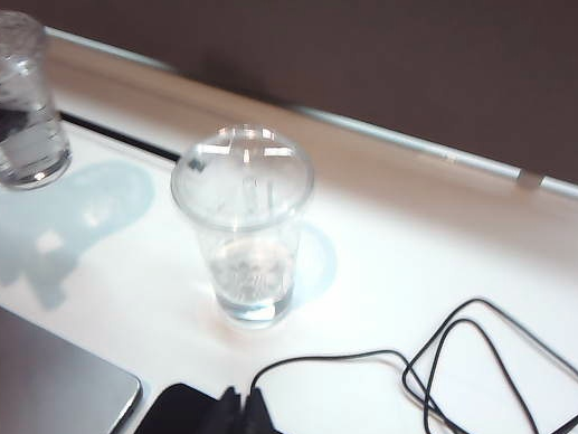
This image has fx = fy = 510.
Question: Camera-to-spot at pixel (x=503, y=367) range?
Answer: 39.7 cm

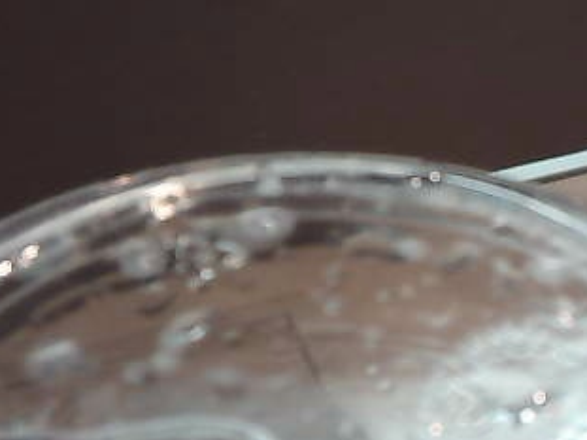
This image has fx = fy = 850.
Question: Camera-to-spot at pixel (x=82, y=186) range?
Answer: 35.3 cm

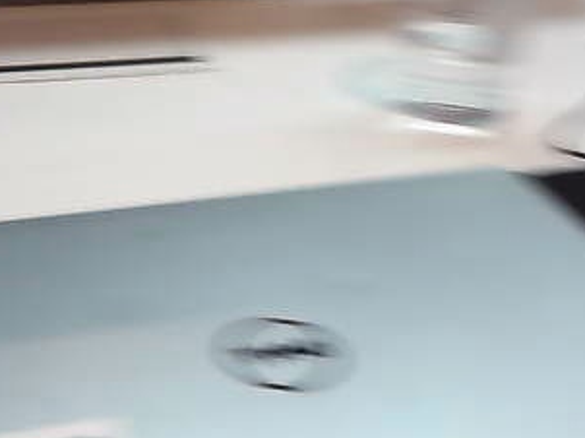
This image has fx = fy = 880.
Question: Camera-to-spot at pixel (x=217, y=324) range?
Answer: 32.5 cm

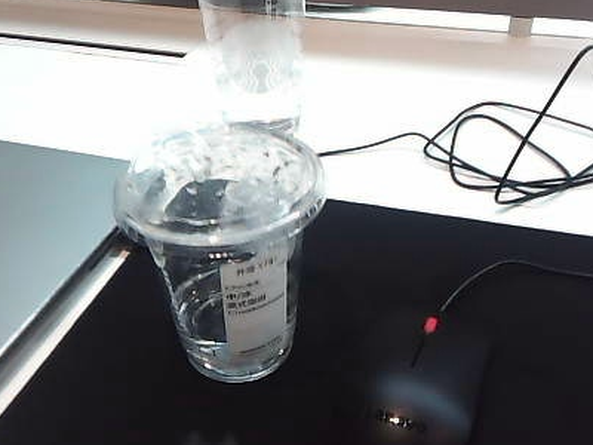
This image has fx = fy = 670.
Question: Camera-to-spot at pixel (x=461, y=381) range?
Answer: 30.5 cm

